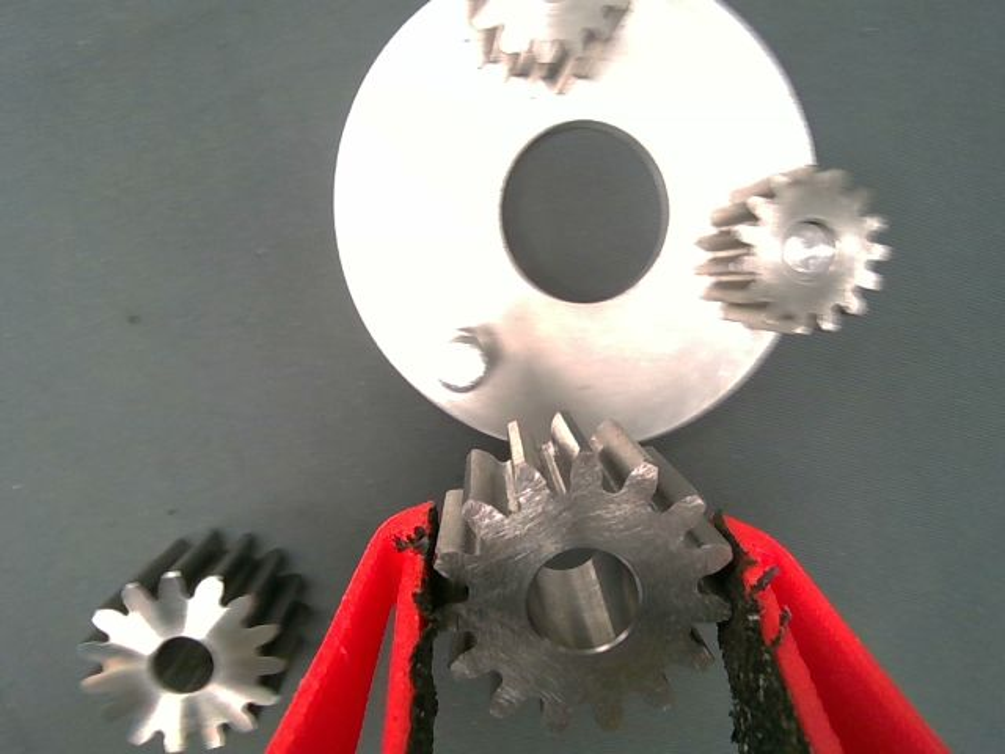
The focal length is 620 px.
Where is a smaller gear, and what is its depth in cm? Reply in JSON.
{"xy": [793, 250], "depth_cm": 15.7}
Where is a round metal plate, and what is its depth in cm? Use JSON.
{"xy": [437, 129], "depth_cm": 16.8}
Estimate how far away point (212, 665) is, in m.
0.16
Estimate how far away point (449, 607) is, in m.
0.08
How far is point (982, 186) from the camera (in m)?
0.20
